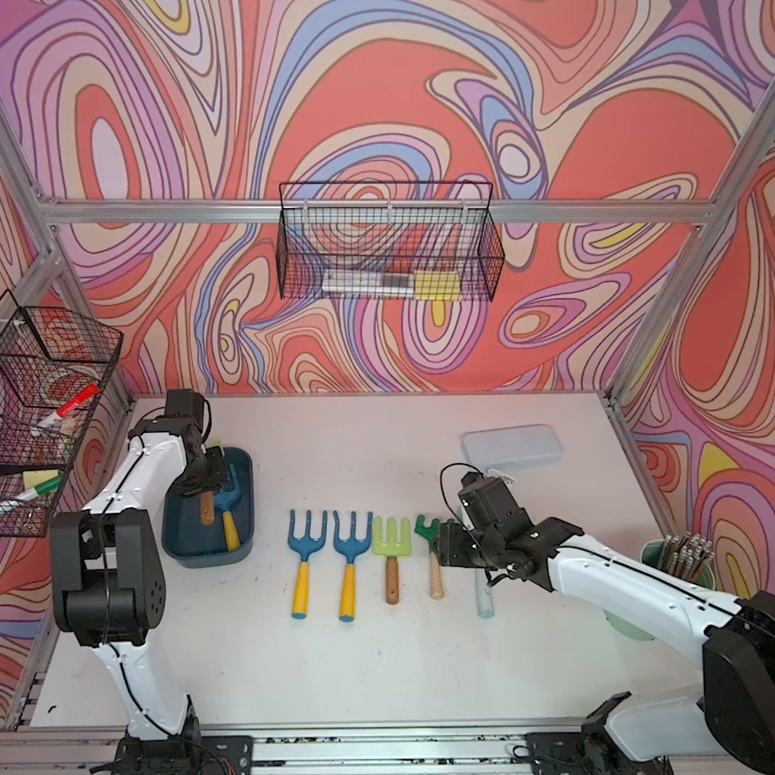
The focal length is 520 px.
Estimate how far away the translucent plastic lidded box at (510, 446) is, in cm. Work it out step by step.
Actual span ~ 22.0 cm
Opposite edges: (461, 452), (559, 440)
Span in pixels = sqrt((559 - 461)**2 + (452 - 440)**2) = 99 px
Distance = focal length * actual span / span in pixels = 520 * 22.0 / 99 = 115.6 cm
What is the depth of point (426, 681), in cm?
83.0
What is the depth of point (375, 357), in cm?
119.4
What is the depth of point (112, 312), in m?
1.077
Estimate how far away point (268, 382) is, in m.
1.241
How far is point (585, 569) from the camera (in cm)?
56.1
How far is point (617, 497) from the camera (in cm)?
106.0
